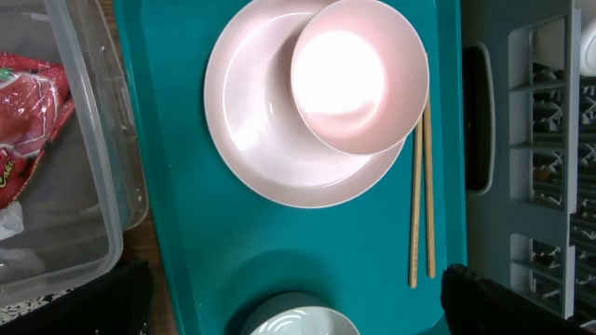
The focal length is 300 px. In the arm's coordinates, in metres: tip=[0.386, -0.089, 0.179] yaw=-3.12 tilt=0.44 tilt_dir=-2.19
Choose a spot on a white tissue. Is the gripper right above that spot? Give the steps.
White tissue: pixel (13, 208)
Where the gripper would land: (242, 184)
Gap right in the image ≈ -0.164 m
Gap up in the image ≈ -0.010 m
Image right, in the arm's axes = (cos(yaw), sin(yaw)) = (cos(-3.12), sin(-3.12)) = (-1.000, -0.022)
Image up, in the arm's axes = (-sin(yaw), cos(yaw)) = (0.022, -1.000)
Move = gap right × image right + gap up × image up = -0.164 × (-1.000, -0.022) + (-0.010) × (0.022, -1.000) = (0.164, 0.014) m
New position = tip + move = (0.386, -0.089) + (0.164, 0.014) = (0.550, -0.075) m
Length of the move = √(0.164² + 0.014²) = 0.165 m
Lined up (within 0.02 m)? 0.165 ≥ 0.02, so no
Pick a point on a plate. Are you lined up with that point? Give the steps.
Plate: pixel (307, 176)
Where the gripper would land: (242, 184)
Gap right in the image ≈ 0.059 m
Gap up in the image ≈ 0.007 m
Image right, in the arm's axes = (cos(yaw), sin(yaw)) = (cos(-3.12), sin(-3.12)) = (-1.000, -0.022)
Image up, in the arm's axes = (-sin(yaw), cos(yaw)) = (0.022, -1.000)
Move = gap right × image right + gap up × image up = 0.059 × (-1.000, -0.022) + 0.007 × (0.022, -1.000) = (-0.059, -0.008) m
New position = tip + move = (0.386, -0.089) + (-0.059, -0.008) = (0.327, -0.097) m
Length of the move = √((-0.059)² + (-0.008)²) = 0.060 m
Lined up (within 0.02 m)? 0.060 ≥ 0.02, so no
